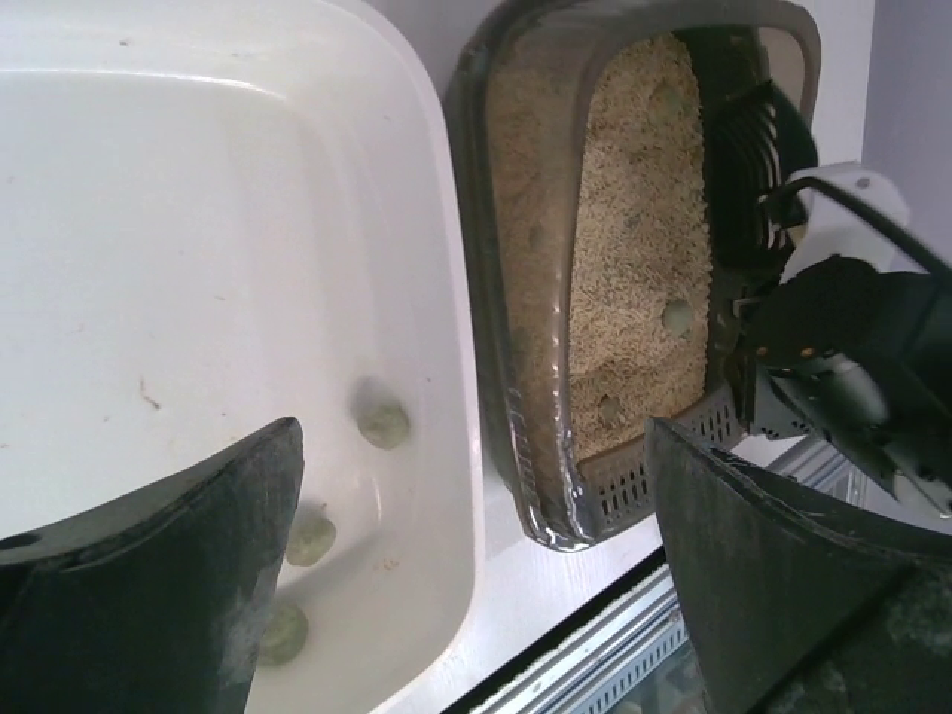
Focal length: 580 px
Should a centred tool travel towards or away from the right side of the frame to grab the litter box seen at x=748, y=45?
Towards
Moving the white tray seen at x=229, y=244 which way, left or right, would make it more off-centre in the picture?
Left
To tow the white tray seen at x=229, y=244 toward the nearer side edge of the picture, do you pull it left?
Yes
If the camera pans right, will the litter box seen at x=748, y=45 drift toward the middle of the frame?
Yes
